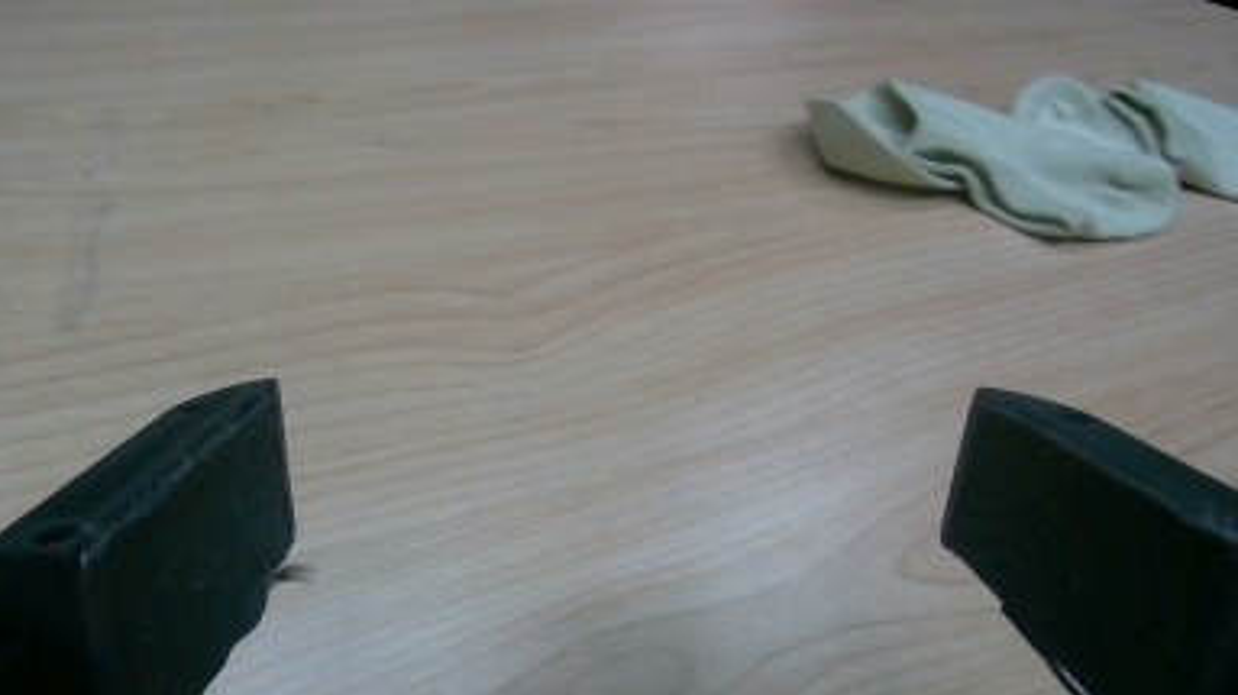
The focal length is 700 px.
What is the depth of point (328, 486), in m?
0.158
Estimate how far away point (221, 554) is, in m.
0.076
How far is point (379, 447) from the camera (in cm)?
16.7
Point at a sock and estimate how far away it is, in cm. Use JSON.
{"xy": [1065, 185], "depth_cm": 27.3}
